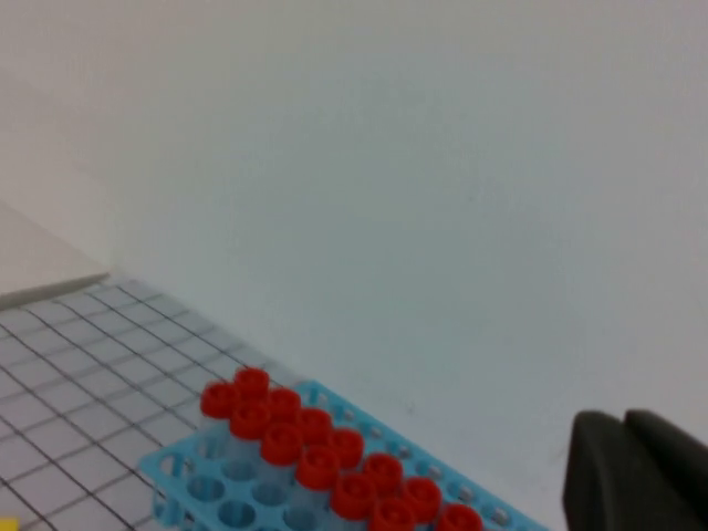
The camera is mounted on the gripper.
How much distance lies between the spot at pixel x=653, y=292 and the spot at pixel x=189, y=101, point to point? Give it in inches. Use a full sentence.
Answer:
The vector from the spot at pixel x=653, y=292 to the spot at pixel x=189, y=101 has a length of 19.3 inches.
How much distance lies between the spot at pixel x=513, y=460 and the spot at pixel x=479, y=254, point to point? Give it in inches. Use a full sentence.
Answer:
The vector from the spot at pixel x=513, y=460 to the spot at pixel x=479, y=254 has a length of 6.9 inches.
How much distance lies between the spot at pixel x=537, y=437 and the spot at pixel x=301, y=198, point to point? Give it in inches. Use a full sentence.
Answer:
The vector from the spot at pixel x=537, y=437 to the spot at pixel x=301, y=198 has a length of 12.0 inches.
